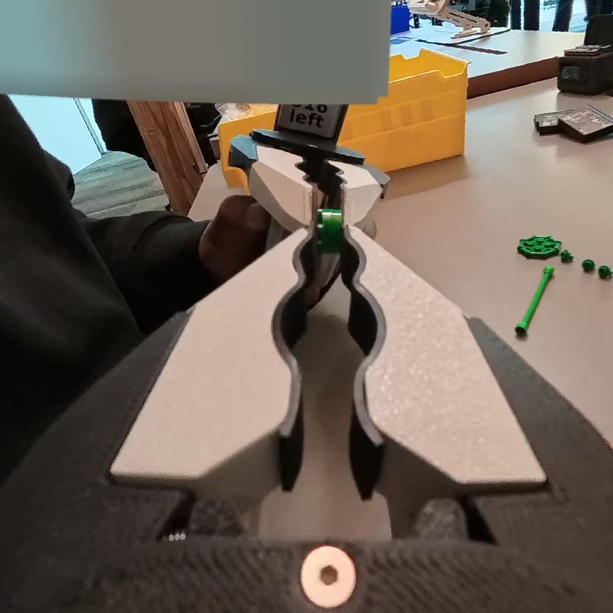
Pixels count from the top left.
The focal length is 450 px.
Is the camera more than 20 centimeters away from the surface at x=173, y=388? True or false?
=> false
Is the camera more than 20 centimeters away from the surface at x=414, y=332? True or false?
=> false
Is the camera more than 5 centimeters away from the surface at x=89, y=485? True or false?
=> true
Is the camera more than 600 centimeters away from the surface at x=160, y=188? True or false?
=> false
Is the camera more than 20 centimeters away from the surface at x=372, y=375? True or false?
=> false
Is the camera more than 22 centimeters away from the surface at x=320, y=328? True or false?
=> true
